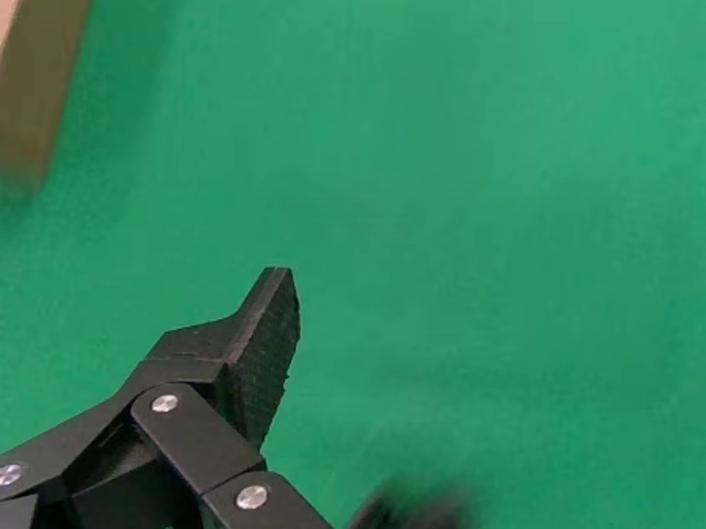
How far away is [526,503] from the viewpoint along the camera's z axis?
0.266m

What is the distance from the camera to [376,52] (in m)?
0.300

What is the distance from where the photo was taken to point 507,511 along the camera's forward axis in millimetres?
266

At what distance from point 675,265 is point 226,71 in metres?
0.212

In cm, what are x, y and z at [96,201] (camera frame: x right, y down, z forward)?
(-10.8, -2.7, 31.5)

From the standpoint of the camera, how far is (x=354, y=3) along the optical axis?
30.6 cm

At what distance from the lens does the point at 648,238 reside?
0.880 feet

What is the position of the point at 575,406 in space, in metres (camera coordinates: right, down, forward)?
(0.090, 0.058, 0.266)

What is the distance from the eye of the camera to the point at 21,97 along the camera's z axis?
0.298 m

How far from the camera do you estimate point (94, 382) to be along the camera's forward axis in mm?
305

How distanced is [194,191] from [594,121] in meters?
0.174

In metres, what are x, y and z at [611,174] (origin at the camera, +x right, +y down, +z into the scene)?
(0.109, -0.038, 0.274)

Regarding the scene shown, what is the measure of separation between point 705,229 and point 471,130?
0.352 ft

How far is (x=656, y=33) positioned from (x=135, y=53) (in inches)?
9.06

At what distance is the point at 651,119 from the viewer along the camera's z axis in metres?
0.274

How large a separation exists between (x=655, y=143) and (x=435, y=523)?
0.586ft

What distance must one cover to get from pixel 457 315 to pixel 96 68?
0.633ft

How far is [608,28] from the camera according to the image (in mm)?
282
